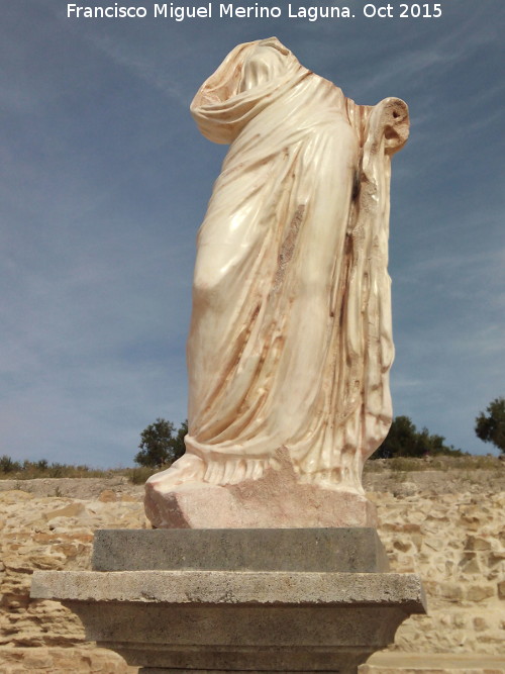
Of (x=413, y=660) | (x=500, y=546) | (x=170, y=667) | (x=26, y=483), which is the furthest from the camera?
(x=26, y=483)

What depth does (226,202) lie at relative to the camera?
3.78 m

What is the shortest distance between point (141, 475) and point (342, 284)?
1136 cm

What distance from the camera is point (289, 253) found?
3.70 m

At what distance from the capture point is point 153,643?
2877 millimetres

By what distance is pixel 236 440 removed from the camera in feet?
11.4

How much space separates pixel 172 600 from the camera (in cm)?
274

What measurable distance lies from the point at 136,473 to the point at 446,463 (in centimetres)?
687

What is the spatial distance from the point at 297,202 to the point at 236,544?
1.71m

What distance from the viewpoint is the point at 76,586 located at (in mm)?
2840

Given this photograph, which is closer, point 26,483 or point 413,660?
point 413,660

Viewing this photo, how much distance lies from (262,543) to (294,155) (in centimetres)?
196

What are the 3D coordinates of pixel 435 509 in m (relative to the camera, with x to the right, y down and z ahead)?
(1.97, 1.85, 8.19)

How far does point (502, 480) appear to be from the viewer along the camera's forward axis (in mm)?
13273

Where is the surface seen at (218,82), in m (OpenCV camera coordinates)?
(-0.20, -1.51, 4.52)

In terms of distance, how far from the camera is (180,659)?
9.63ft

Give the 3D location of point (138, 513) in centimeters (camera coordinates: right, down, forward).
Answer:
(-123, 192, 827)

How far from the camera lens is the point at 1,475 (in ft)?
56.9

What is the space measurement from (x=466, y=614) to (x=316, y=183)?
4.99m

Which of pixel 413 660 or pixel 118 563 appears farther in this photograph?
pixel 413 660

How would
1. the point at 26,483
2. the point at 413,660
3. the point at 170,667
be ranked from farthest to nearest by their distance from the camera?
1. the point at 26,483
2. the point at 413,660
3. the point at 170,667

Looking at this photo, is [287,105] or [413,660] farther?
[413,660]

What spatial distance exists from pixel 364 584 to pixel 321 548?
0.27 m
